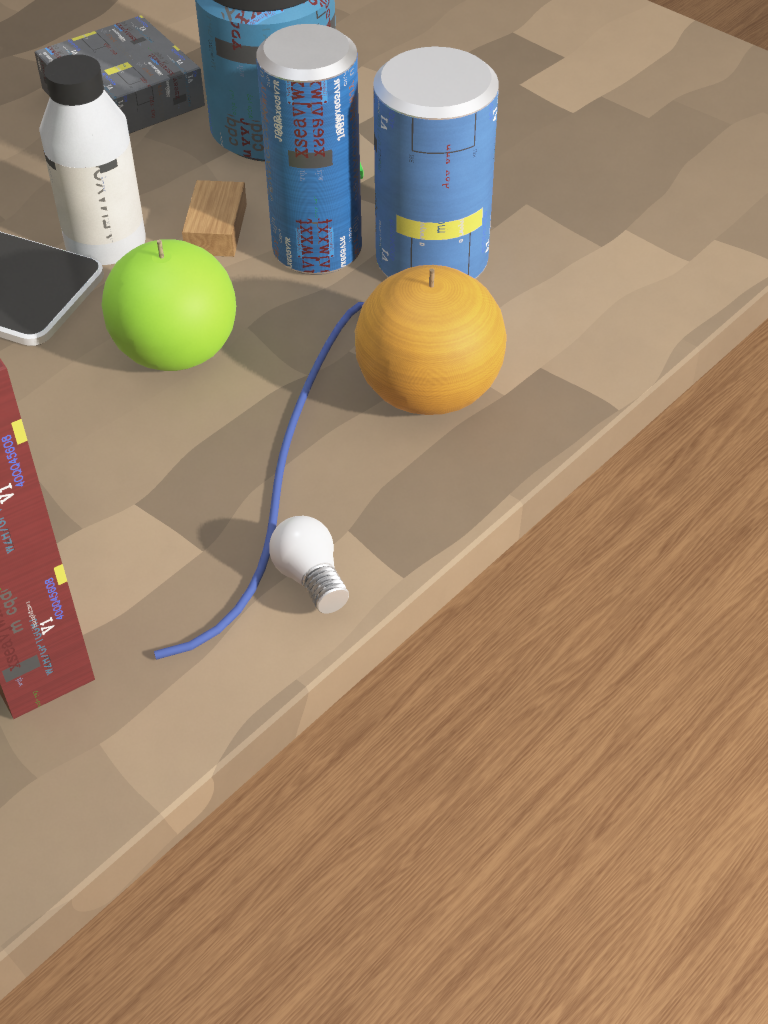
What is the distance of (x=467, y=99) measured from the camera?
2.378ft

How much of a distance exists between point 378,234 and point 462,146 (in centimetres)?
8.7

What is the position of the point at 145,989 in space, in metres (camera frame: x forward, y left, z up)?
(1.254, 0.212, -0.425)

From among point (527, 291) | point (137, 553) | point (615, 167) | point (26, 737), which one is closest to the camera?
point (26, 737)

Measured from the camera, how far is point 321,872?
1.328 meters

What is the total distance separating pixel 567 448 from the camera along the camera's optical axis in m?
0.729

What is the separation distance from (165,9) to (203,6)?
209mm

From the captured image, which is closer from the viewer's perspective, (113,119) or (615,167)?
(113,119)

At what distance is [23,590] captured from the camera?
0.571 m

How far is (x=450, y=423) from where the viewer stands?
74.2cm

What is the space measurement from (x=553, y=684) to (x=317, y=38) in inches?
34.14

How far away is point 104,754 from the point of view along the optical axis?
61.0cm

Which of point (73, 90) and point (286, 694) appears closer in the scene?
point (286, 694)

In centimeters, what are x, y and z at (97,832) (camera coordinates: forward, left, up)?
(58.6, 11.9, -13.3)

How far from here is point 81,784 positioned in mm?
601

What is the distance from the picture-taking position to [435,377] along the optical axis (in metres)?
0.699

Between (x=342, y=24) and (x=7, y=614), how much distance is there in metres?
0.596
